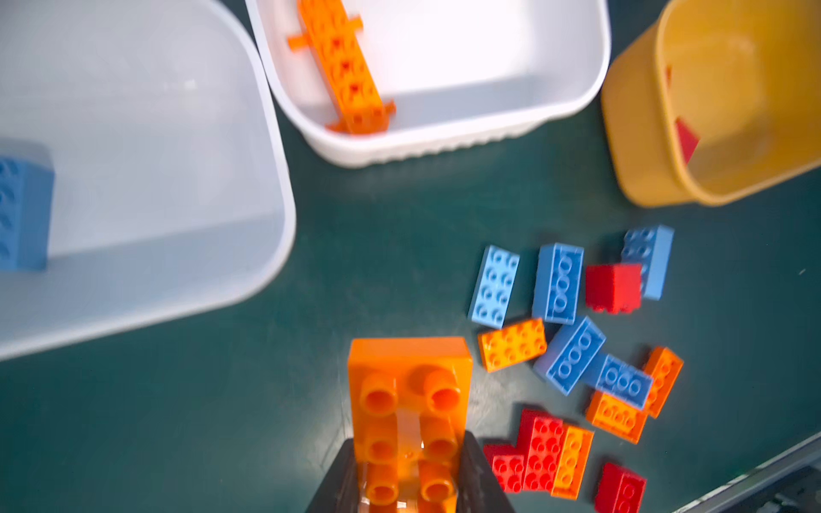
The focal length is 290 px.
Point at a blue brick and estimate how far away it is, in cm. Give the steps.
Position in the image: (574, 346)
Edge pixels: (549, 381), (592, 321)
Span in the image = √((592 − 549)² + (381 − 321)²) = 74 px
Physical span ≈ 6.7 cm
Distance from the camera = focal length × physical span ÷ span in the image = 290 × 6.7 ÷ 74 = 26.3 cm
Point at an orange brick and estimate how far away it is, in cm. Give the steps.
Position in the image: (509, 346)
Edge pixels: (508, 327), (518, 362)
Span in the image = √((518 − 508)² + (362 − 327)²) = 36 px
Physical span ≈ 3.4 cm
Distance from the camera = focal length × physical span ÷ span in the image = 290 × 3.4 ÷ 36 = 27.4 cm
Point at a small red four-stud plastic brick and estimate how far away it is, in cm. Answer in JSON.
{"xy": [622, 485], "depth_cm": 29.1}
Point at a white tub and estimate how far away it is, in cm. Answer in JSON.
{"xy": [483, 68], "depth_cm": 25.7}
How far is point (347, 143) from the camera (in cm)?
17.4
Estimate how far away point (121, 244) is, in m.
0.199
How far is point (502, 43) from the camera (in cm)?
26.0
